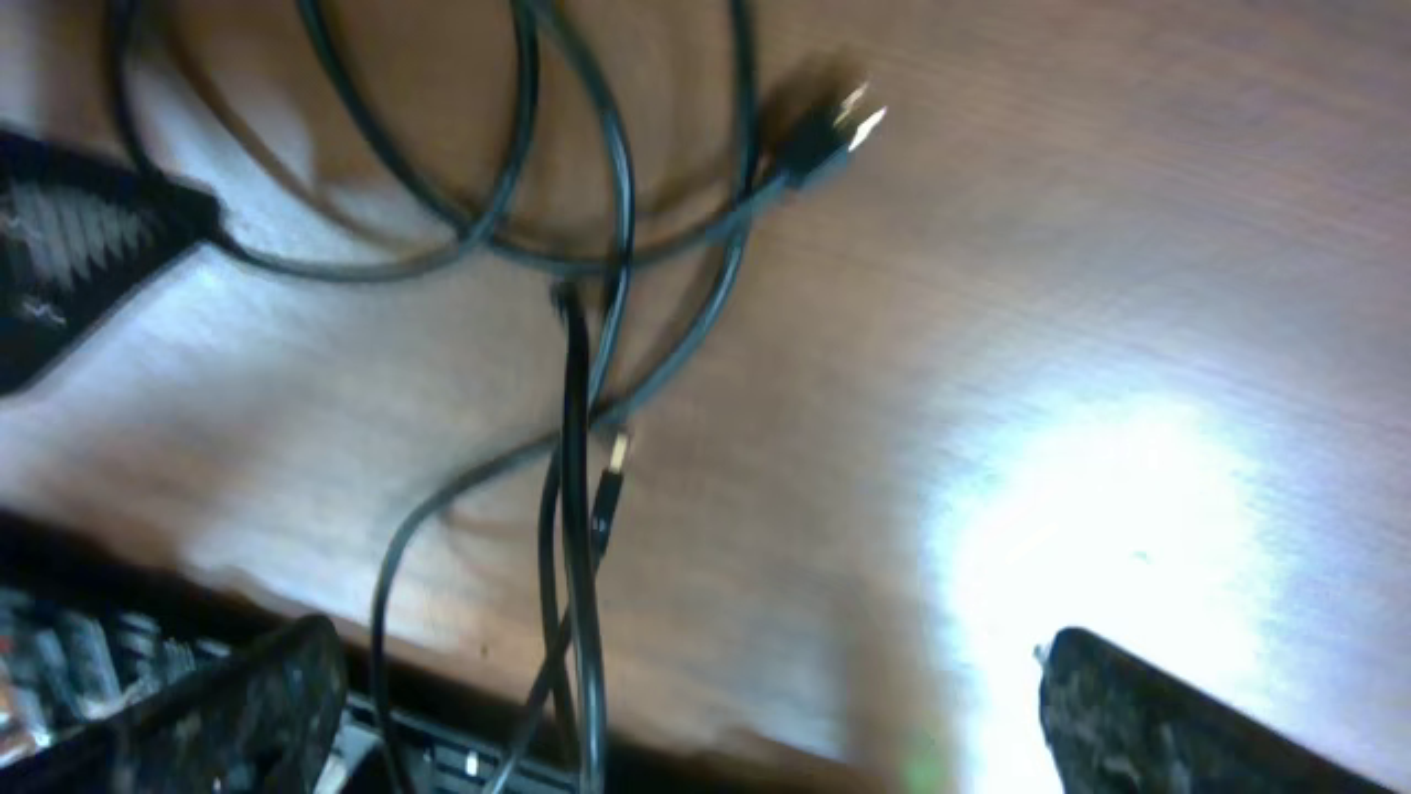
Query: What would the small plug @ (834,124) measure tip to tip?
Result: 2.9 cm
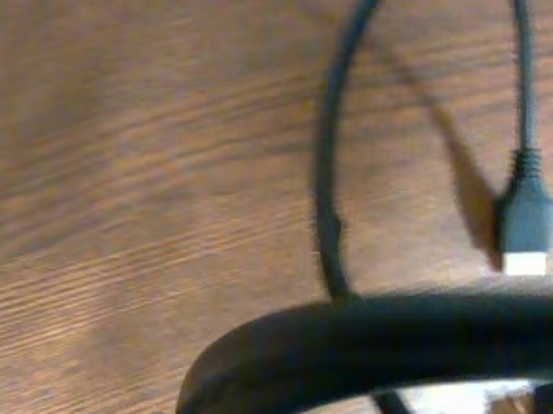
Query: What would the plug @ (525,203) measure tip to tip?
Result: 5.4 cm
